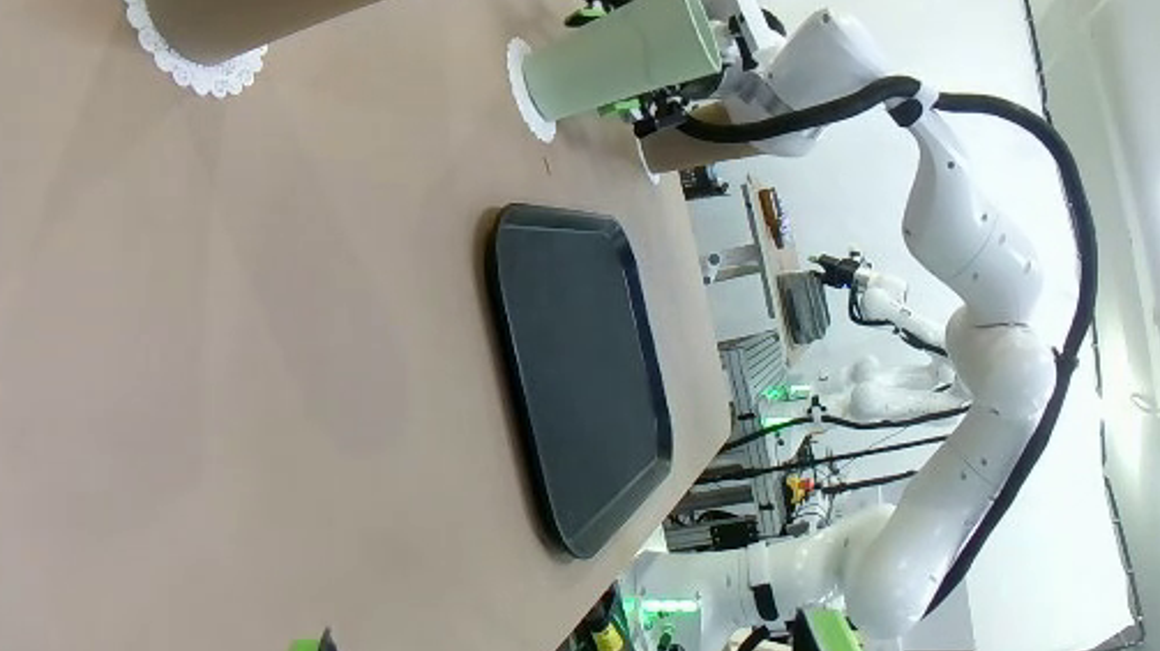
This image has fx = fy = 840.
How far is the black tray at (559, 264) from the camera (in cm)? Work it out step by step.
True size ~ 26.7 cm
Edges: (547, 209), (618, 527)
Apparent size = sqrt((618 - 547)**2 + (527 - 209)**2) = 326 px
Depth = focal length * true size / apparent size = 840 * 26.7 / 326 = 68.8 cm
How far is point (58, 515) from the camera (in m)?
0.23
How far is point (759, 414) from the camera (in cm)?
232.5
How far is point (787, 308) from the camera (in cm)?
218.9
